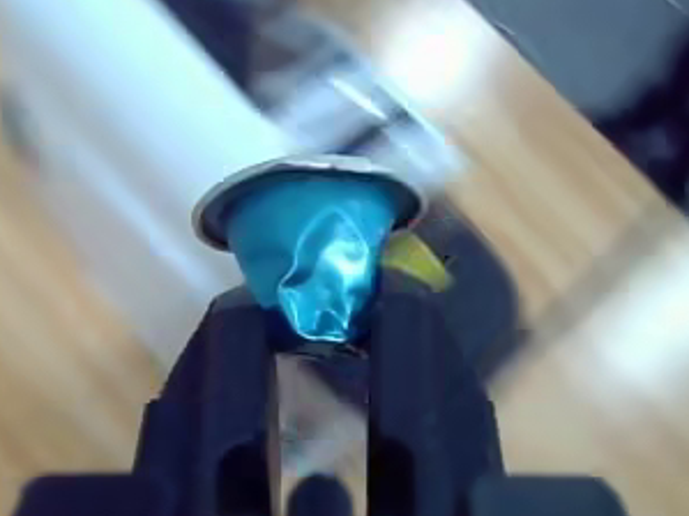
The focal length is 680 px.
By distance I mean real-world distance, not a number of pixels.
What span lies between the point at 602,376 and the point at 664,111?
1.18 meters

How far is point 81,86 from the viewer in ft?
0.90

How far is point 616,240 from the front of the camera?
21.78 inches

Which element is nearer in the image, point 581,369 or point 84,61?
point 84,61

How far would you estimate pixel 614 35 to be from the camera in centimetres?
192.8

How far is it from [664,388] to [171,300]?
0.37m

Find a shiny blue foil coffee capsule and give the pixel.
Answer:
(316, 252)

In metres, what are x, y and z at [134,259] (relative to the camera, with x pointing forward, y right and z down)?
(0.329, -0.102, 0.001)

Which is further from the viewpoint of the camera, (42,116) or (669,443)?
(669,443)

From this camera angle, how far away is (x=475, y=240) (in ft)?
0.98

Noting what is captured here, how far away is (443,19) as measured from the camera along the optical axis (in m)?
0.62

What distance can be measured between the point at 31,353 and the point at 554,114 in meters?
0.45

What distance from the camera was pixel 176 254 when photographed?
0.935ft

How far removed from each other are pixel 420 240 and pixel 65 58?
0.16 m

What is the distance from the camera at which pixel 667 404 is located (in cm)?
49.5

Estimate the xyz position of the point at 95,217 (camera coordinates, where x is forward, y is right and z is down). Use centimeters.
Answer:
(34.8, -12.7, -2.0)

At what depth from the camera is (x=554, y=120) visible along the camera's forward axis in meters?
0.60

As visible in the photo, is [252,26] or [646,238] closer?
[252,26]
